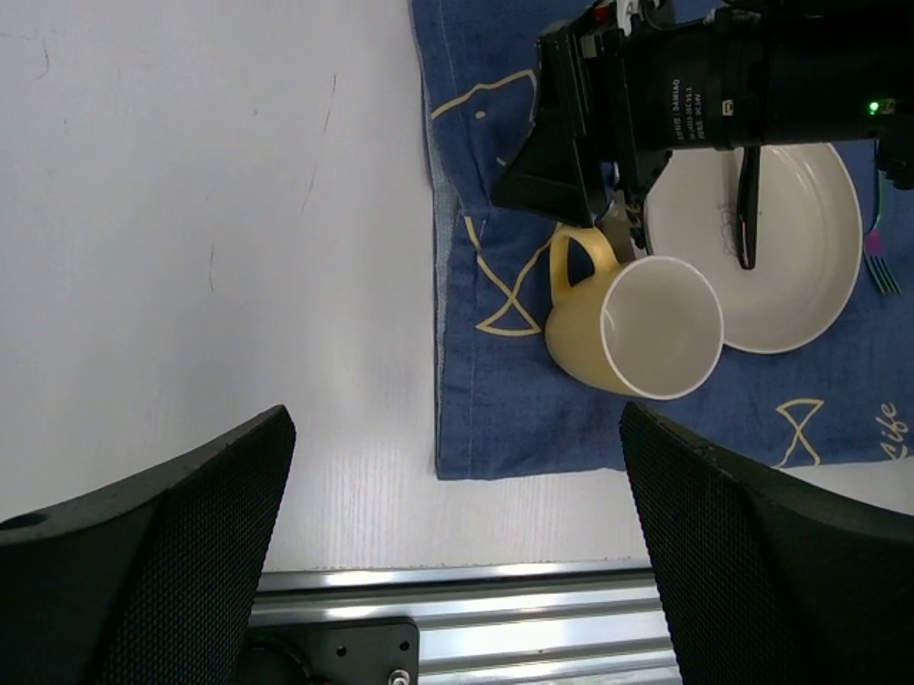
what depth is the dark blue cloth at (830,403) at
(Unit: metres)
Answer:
0.448
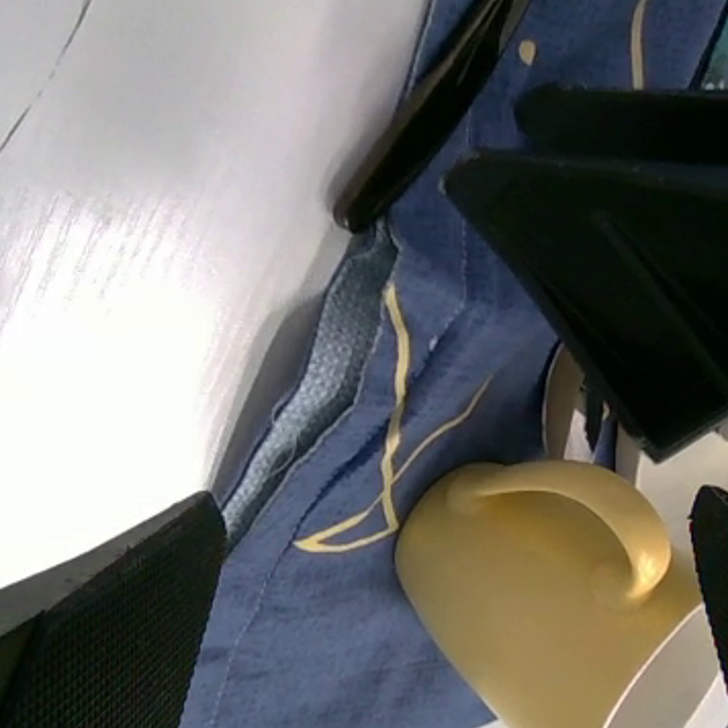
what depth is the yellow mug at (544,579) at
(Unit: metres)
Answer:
0.247
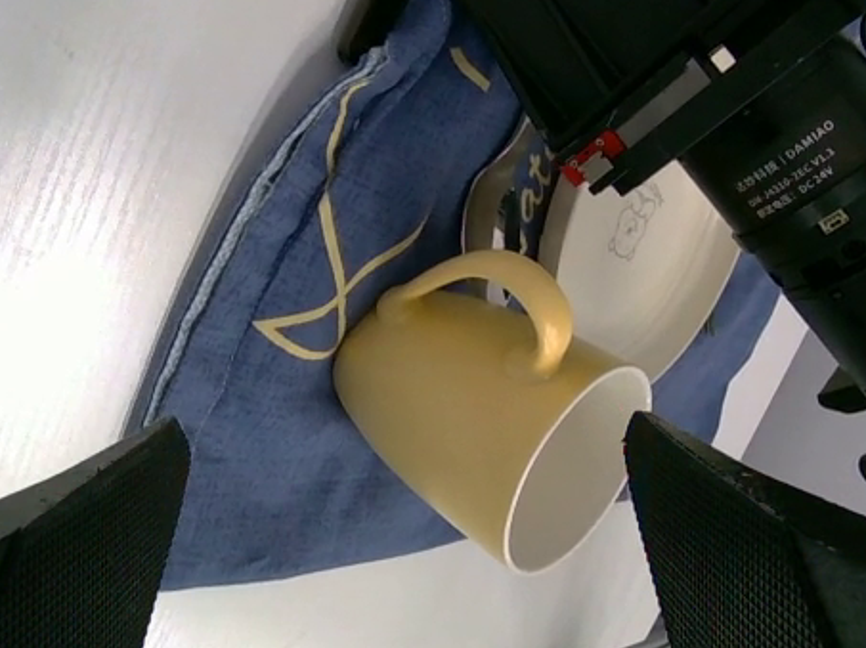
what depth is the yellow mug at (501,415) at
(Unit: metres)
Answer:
0.228
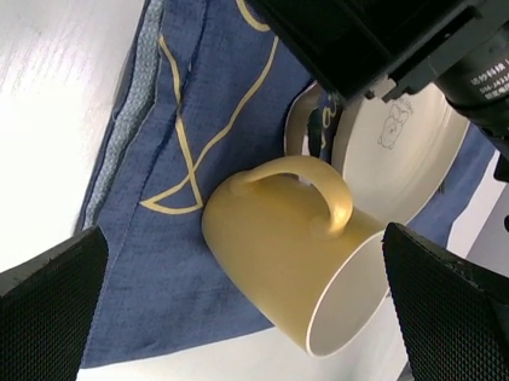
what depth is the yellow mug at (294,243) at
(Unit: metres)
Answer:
0.235
